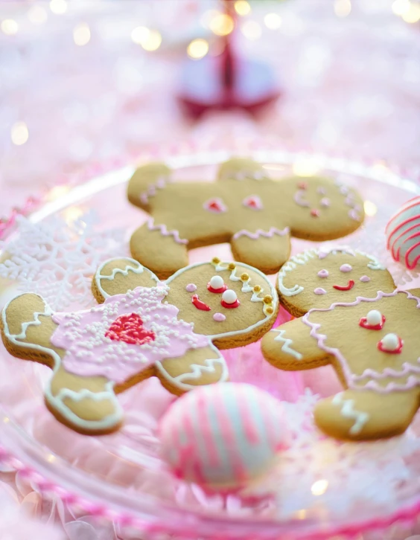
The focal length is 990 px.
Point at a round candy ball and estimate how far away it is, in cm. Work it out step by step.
Pixel: (222, 434)
Edge pixels: (162, 449), (280, 421)
Apparent span = √((280 − 162)² + (449 − 421)²) = 121 px
True span ≈ 3.7 cm
Depth = focal length × true span / apparent span = 990 × 3.7 / 121 = 30.3 cm
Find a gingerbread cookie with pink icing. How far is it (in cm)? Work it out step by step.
Pixel: (235, 214)
Edge pixels: (132, 234), (363, 210)
Apparent span = √((363 − 132)² + (234 − 210)²) = 232 px
True span ≈ 9.4 cm
Depth = focal length × true span / apparent span = 990 × 9.4 / 232 = 40.1 cm
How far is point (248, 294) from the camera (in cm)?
36.1
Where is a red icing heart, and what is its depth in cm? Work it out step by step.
Pixel: (129, 330)
Edge pixels: (109, 326), (155, 335)
Apparent span = √((155 − 109)² + (335 − 326)²) = 47 px
True span ≈ 1.6 cm
Depth = focal length × true span / apparent span = 990 × 1.6 / 47 = 33.7 cm
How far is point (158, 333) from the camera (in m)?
0.346
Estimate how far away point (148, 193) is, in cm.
41.0
